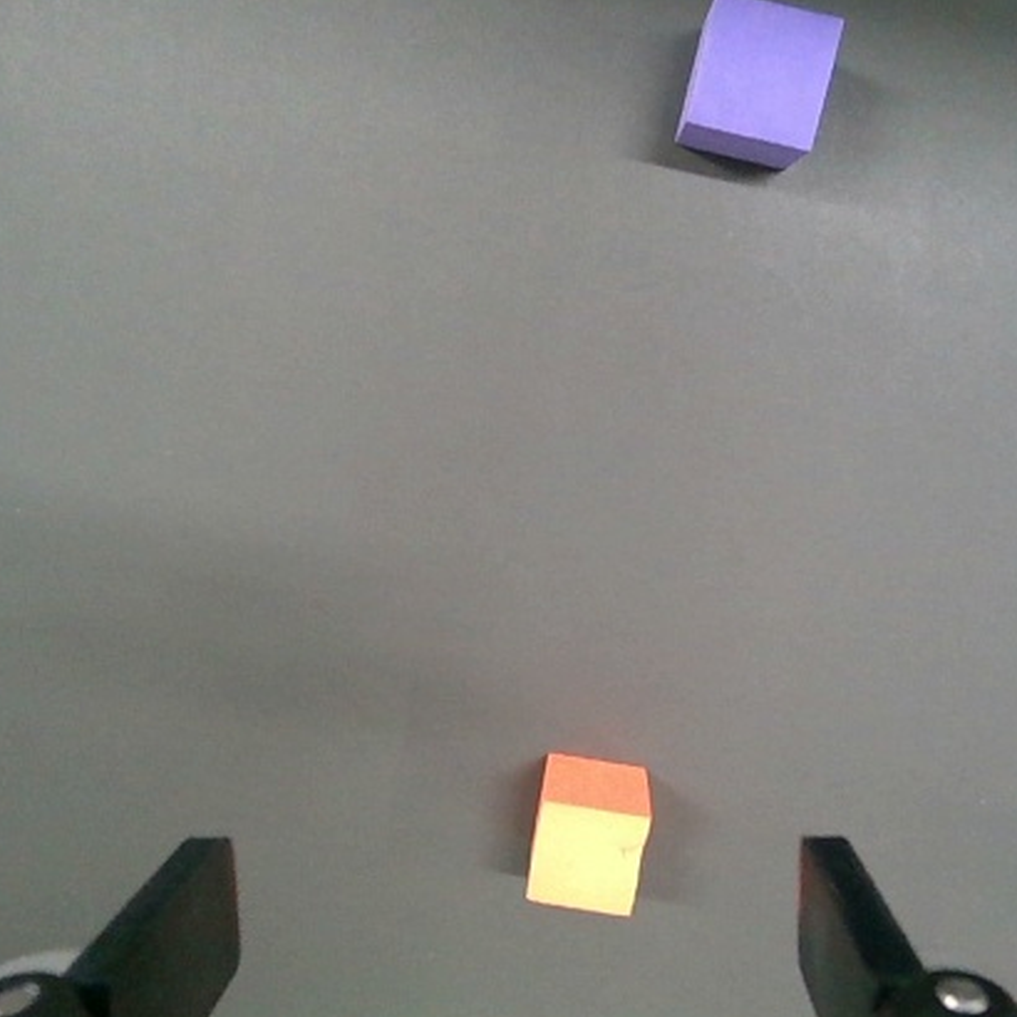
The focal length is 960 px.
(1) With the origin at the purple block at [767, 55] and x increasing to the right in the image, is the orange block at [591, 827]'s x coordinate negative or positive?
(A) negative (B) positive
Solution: A
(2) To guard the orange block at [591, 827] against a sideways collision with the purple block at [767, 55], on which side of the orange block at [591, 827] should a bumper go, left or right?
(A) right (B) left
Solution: A
